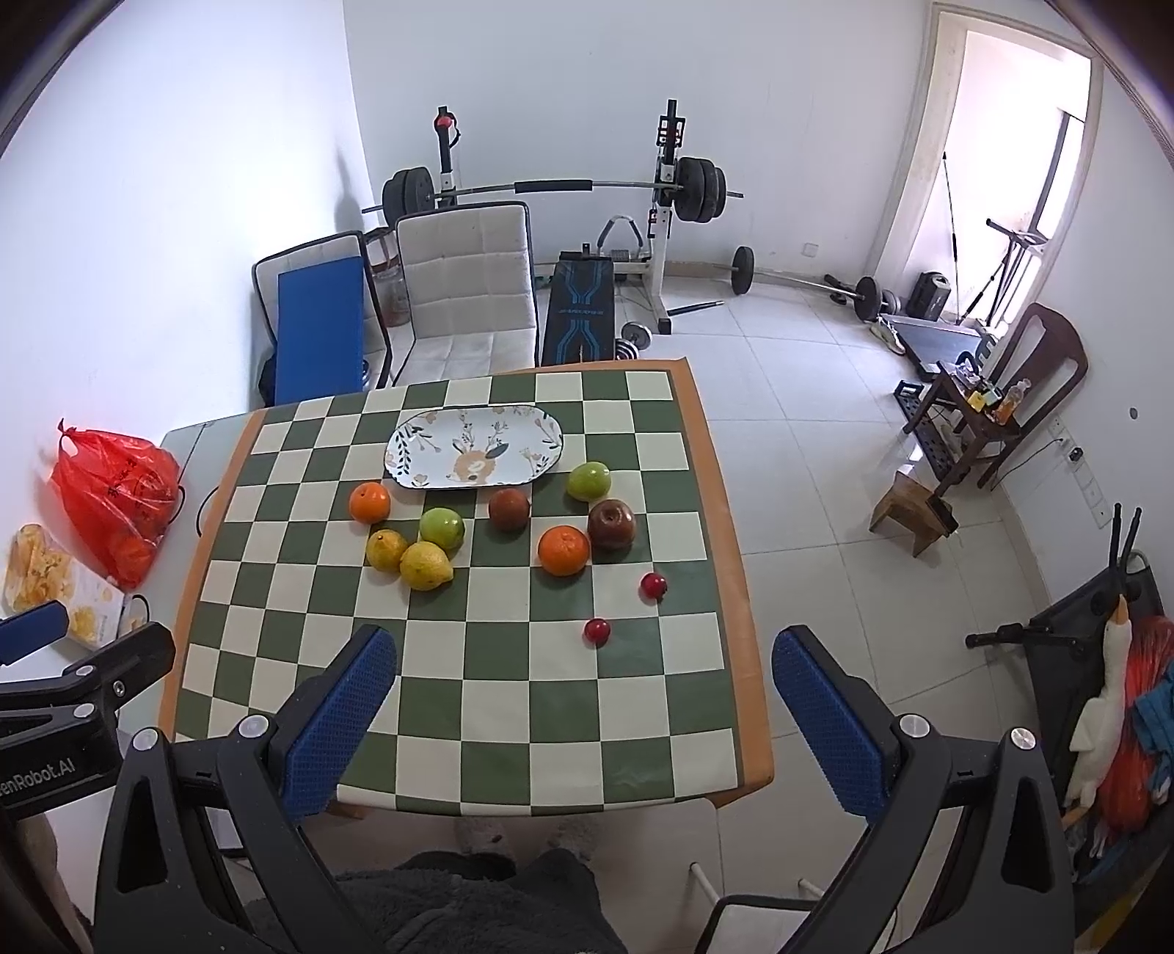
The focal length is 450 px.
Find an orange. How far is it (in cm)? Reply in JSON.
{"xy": [564, 548], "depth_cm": 54.2}
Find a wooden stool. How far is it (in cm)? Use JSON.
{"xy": [907, 501], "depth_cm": 126.5}
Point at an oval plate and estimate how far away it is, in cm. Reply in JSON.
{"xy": [499, 445], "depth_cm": 67.9}
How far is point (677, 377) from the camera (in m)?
0.779
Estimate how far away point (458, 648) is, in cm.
51.2
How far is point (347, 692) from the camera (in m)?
0.085
